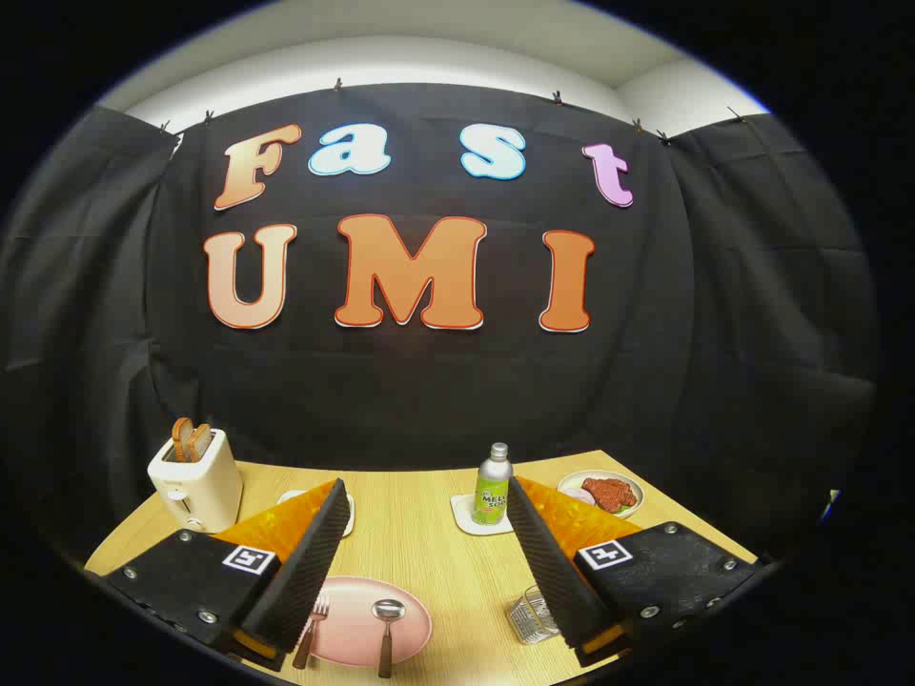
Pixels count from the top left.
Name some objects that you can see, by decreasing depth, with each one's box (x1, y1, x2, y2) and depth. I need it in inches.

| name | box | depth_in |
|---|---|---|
| orange letter | [539, 231, 595, 333] | 29.1 |
| orange letter | [335, 214, 487, 330] | 27.3 |
| orange letter | [204, 225, 296, 329] | 26.0 |
| blue letter | [459, 124, 525, 180] | 25.4 |
| blue letter | [309, 124, 391, 175] | 24.7 |
| orange letter | [214, 124, 301, 211] | 24.0 |
| white coaster | [450, 494, 514, 535] | 21.7 |
| green bottle | [472, 442, 513, 526] | 18.2 |
| bread slice | [172, 416, 193, 462] | 16.5 |
| bread slice | [184, 423, 212, 463] | 16.3 |
| white toaster | [148, 429, 243, 534] | 13.9 |

